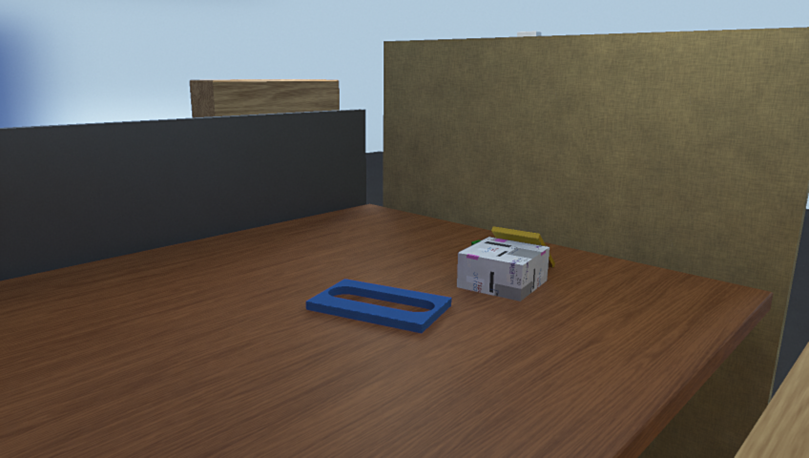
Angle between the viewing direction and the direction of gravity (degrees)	75
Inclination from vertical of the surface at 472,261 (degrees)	0
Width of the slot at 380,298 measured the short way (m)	0.046
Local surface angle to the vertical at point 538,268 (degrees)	0
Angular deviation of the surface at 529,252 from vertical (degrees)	89
